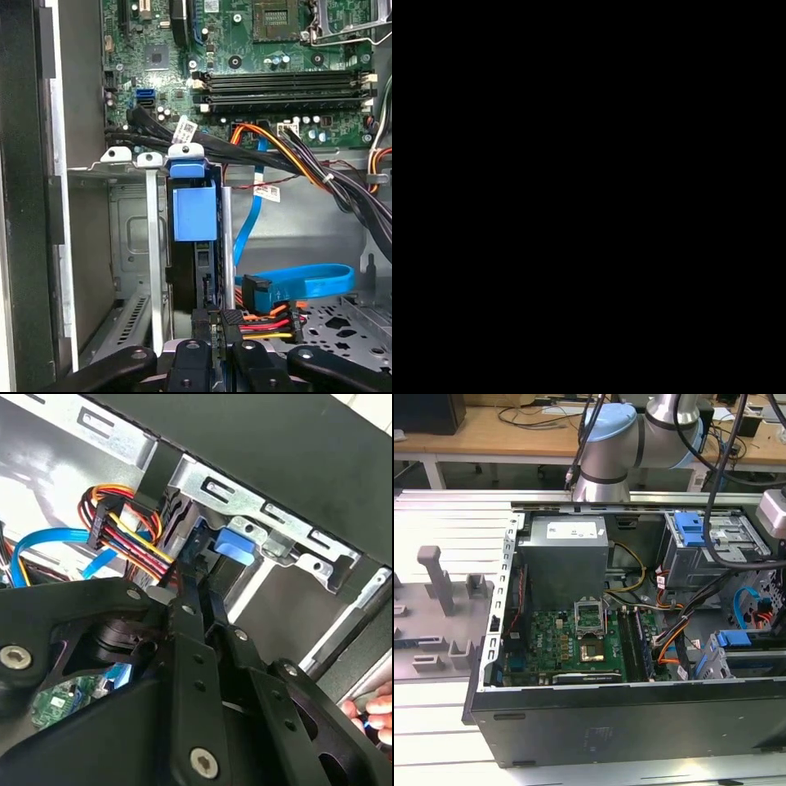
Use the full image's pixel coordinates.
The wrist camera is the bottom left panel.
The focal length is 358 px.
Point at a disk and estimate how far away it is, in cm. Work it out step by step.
Pixel: (234, 542)
Endpoints: (216, 538), (253, 554)
Apparent size = sqrt((253 - 216)^2 + (554 - 538)^2) = 40 px
Actual size ≈ 1.6 cm
Depth = focal length * actual size / apparent size = 358 * 1.6 / 40 = 14.3 cm
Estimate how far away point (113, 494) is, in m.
0.16
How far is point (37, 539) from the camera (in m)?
0.17
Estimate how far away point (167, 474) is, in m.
0.12
